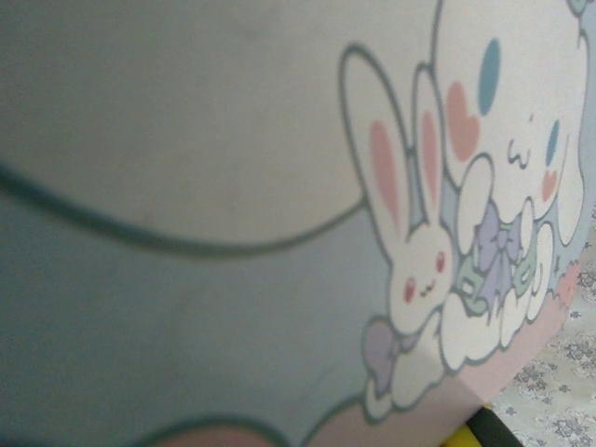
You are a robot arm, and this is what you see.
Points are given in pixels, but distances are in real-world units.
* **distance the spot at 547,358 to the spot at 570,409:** 68 mm
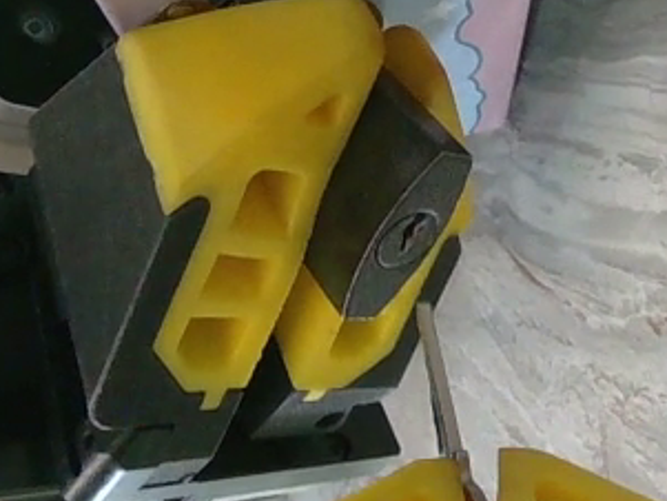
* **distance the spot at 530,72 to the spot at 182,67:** 119 mm
